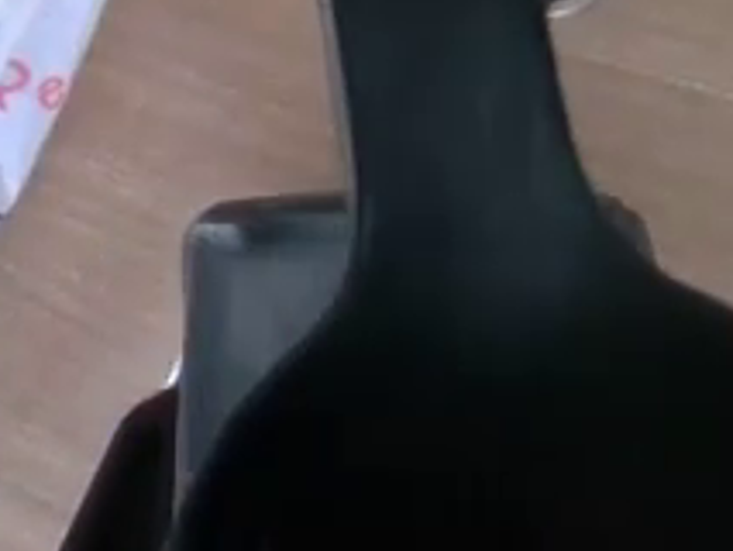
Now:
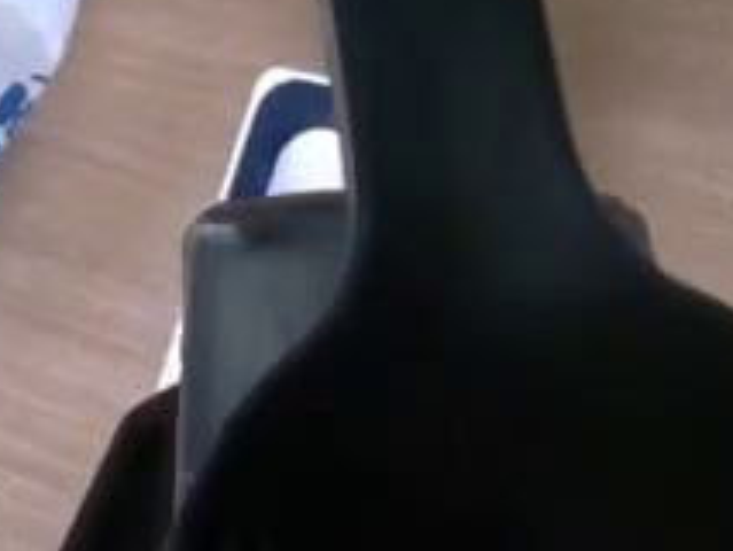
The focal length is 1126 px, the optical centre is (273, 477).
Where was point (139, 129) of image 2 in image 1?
[89, 276]
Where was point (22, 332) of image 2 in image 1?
out of view
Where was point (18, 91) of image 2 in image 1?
out of view
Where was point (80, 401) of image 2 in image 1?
out of view
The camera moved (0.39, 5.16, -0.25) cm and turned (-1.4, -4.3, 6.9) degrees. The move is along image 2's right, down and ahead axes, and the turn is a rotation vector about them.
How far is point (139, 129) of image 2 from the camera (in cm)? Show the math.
In image 1: (89, 276)
Lens distortion: small
With the camera's turn undone = (89, 276) rotated by (1.4, 4.3, -6.9) degrees = (150, 268)
Disparity in y = 268 - 129 = 139 px
Pixels from centre = 268 - 477 = -209 px
Depth = (focal length · move down - pixels from centre · move ahead) / disparity = (1126 · 5.16 - (-209) · (-0.25)) / 139 = (5810.16 - 52.25) / 139 = 5757.91 / 139 = 41.4 cm
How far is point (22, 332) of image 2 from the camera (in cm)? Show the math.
In image 1: out of view, so can't triangulate
Depth by eye ≈ 40.9 cm
